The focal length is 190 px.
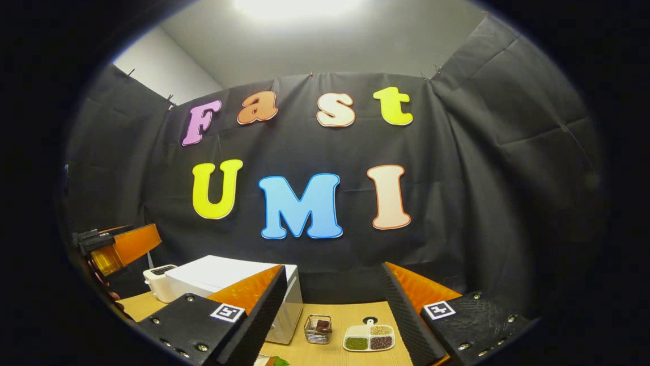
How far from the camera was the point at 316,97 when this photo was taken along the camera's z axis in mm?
827

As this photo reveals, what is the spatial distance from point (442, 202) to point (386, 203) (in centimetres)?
25.9

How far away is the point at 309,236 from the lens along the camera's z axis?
0.71 meters

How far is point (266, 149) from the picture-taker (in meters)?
0.79

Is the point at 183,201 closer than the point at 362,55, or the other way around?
the point at 183,201

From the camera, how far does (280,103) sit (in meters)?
0.82

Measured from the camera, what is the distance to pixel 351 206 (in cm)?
72.3

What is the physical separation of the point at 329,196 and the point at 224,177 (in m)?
0.50

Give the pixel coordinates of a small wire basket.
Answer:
(318, 329)

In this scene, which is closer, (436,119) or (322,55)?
(436,119)

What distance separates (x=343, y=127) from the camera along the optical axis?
79.1cm

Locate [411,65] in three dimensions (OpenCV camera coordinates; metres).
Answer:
(0.908, -1.469, 1.403)

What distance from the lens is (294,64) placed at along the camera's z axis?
62.31 inches

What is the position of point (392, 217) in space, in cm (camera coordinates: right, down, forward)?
(27.9, 16.1, 70.1)

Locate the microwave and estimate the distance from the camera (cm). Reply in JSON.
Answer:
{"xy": [217, 274], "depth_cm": 43.5}

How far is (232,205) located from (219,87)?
2.15 meters

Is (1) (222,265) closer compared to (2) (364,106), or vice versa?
(1) (222,265)

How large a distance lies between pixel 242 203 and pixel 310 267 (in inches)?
16.94

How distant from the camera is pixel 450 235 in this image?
61.5cm
